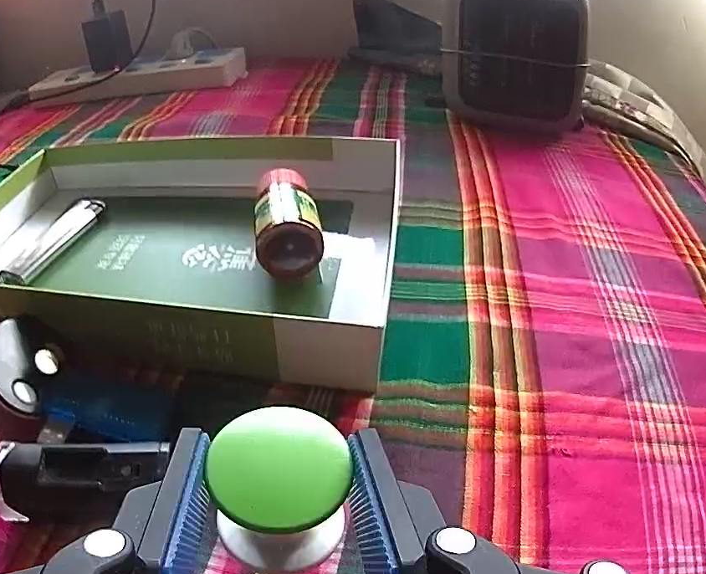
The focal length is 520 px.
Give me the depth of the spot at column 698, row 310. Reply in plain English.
The camera is 9.3 in from the spot at column 698, row 310.
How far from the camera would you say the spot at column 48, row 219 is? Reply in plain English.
The spot at column 48, row 219 sits about 11.6 in away.
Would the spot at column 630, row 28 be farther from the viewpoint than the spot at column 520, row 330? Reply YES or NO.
YES.
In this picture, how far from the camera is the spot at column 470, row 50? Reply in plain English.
That's 14.4 in.
